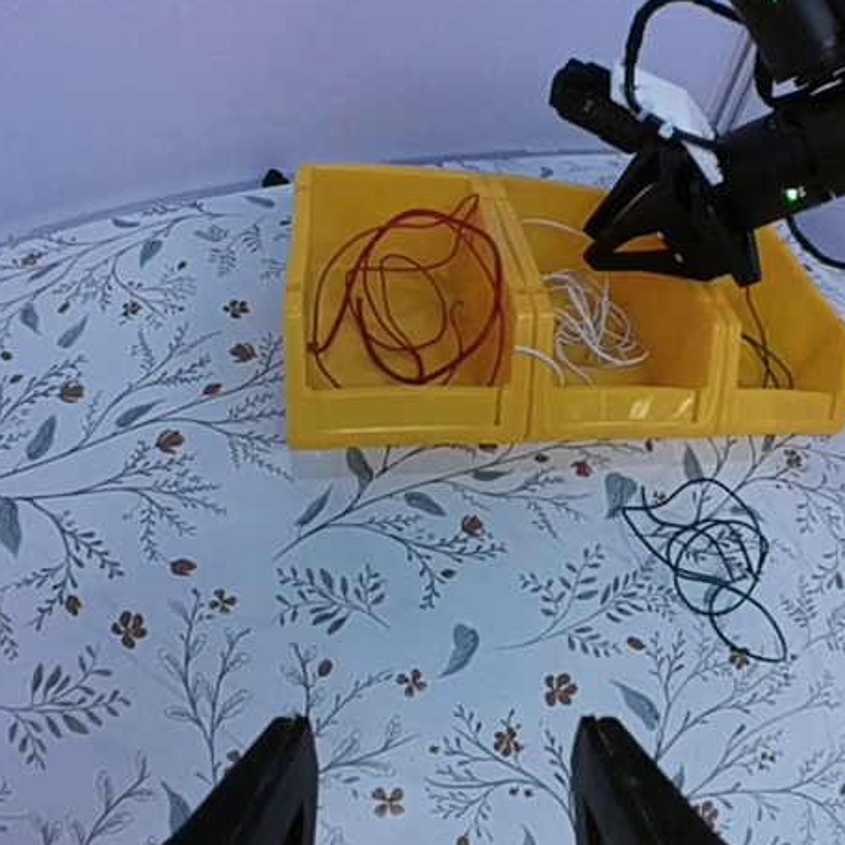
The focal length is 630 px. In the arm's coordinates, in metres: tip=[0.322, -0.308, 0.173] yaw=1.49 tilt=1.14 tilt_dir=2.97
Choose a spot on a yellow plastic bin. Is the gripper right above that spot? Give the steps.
Yellow plastic bin: pixel (364, 411)
Where the gripper would land: (363, 812)
Offset right in the image ~ -0.013 m
Offset up in the image ~ 0.178 m
Image right, in the arm's axes = (cos(yaw), sin(yaw)) = (cos(1.49), sin(1.49)) = (0.081, 0.997)
Image up, in the arm's axes = (-sin(yaw), cos(yaw)) = (-0.997, 0.081)
Move = offset right * image right + offset up * image up = -0.013 * (0.081, 0.997) + 0.178 * (-0.997, 0.081) = (-0.179, 0.001) m
New position = tip + move = (0.322, -0.308) + (-0.179, 0.001) = (0.143, -0.307) m
Distance to move = sqrt((-0.179)**2 + 0.001**2) = 0.179 m
Lined up (within 0.02 m)? 0.179 >= 0.02, so no
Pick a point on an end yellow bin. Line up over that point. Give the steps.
End yellow bin: pixel (810, 340)
Where the gripper would land: (363, 812)
Offset right in the image ~ 0.287 m
Offset up in the image ~ 0.280 m
Image right, in the arm's axes = (cos(yaw), sin(yaw)) = (cos(1.49), sin(1.49)) = (0.081, 0.997)
Image up, in the arm's axes = (-sin(yaw), cos(yaw)) = (-0.997, 0.081)
Move = offset right * image right + offset up * image up = 0.287 * (0.081, 0.997) + 0.280 * (-0.997, 0.081) = (-0.256, 0.309) m
New position = tip + move = (0.322, -0.308) + (-0.256, 0.309) = (0.066, 0.001) m
Distance to move = sqrt((-0.256)**2 + 0.309**2) = 0.401 m
Lined up before moving (within 0.02 m)? 0.401 >= 0.02, so no
